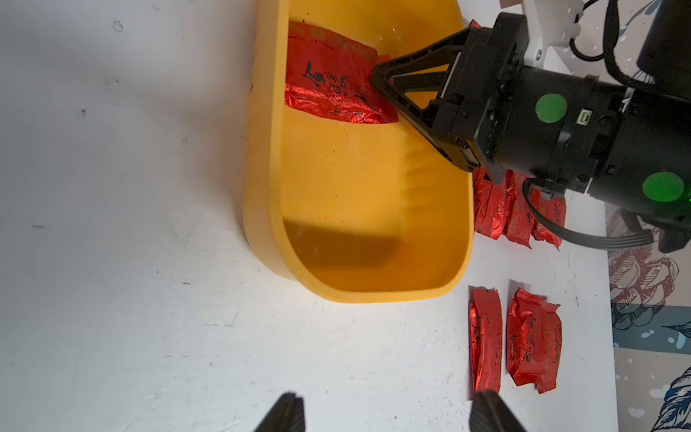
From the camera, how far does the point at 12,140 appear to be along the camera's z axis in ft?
0.542

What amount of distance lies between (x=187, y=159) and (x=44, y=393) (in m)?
0.114

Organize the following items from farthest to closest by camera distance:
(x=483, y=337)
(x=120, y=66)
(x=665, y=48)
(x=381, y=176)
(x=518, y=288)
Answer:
(x=518, y=288) > (x=483, y=337) > (x=381, y=176) > (x=120, y=66) > (x=665, y=48)

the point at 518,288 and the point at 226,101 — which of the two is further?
the point at 518,288

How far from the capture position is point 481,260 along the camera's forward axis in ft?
1.212

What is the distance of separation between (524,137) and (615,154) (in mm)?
39

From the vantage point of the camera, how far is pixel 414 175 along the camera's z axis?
27.8 cm

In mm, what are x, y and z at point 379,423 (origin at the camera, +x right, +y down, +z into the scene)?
(27, 148, 262)

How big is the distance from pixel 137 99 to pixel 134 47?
26 millimetres

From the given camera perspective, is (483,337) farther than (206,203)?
Yes

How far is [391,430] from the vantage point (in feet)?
0.877

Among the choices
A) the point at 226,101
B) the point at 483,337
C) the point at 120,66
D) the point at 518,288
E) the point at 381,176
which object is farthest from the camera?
the point at 518,288

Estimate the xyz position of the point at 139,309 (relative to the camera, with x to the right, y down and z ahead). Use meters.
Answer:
(-0.099, 0.043, 0.184)

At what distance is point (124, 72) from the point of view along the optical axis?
0.191 meters

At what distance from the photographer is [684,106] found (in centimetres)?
11.7

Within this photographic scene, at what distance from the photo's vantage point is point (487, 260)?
1.235 feet

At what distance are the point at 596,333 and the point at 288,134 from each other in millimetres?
640

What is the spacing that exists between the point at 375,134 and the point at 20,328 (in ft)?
0.734

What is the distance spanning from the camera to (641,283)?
2.153ft

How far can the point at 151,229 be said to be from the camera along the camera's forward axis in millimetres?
191

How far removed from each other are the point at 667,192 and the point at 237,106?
0.227 meters

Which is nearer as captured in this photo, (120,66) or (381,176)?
(120,66)

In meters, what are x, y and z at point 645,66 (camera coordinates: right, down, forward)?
(0.116, -0.054, 0.116)
